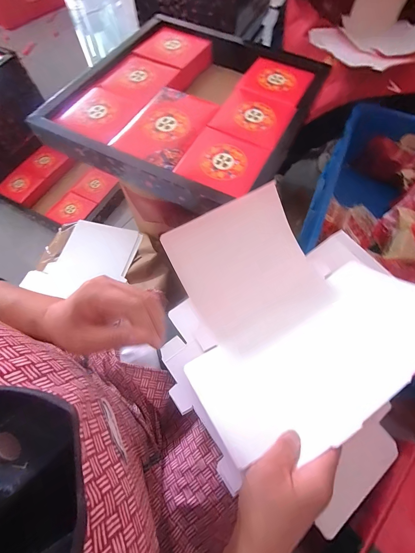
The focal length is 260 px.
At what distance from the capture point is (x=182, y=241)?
361 millimetres

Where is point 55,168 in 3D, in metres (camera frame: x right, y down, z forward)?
(-0.585, -0.418, 1.020)

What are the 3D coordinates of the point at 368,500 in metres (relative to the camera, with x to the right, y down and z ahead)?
(0.174, 0.243, 0.287)

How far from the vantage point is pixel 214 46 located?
24.04 inches

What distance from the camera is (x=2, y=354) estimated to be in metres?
0.18

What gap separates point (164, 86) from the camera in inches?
21.12

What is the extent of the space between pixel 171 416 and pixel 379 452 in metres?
0.27

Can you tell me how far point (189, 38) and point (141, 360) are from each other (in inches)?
28.33

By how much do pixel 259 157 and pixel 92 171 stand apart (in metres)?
0.80

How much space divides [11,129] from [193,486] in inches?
49.99

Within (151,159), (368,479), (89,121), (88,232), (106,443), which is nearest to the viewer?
(106,443)

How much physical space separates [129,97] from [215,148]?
0.23 metres

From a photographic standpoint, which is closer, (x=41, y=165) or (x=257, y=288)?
(x=257, y=288)

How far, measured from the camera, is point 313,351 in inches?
12.76

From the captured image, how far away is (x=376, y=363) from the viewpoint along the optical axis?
0.928 ft

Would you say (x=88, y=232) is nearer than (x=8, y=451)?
No

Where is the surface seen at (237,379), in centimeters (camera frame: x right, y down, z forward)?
(3.7, 12.9, 33.3)

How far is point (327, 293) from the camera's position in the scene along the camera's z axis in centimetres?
38.0

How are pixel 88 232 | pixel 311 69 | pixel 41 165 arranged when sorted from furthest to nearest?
pixel 41 165 → pixel 88 232 → pixel 311 69

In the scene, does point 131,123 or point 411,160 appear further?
point 411,160

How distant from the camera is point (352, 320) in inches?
13.18

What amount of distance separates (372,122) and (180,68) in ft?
1.52

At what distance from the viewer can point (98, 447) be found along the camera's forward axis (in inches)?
7.16
